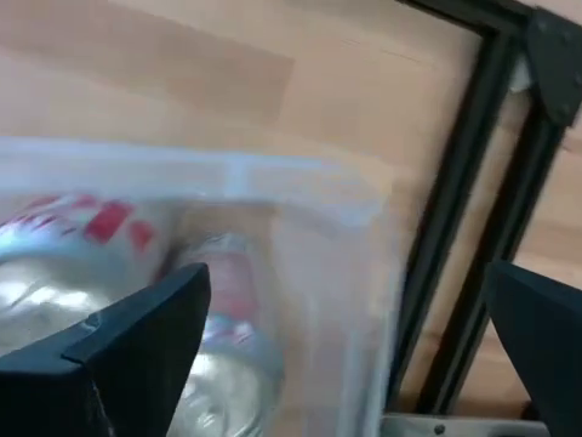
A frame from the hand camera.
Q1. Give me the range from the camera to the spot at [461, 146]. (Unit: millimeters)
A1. The camera is 264 millimeters from the spot at [461, 146].

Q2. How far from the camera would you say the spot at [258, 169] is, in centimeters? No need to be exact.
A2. 26 centimeters or so.

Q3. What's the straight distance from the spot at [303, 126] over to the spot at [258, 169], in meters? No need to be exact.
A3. Approximately 0.04 meters.

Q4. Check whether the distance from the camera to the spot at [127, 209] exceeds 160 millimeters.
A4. yes

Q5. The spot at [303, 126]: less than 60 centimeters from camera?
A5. yes

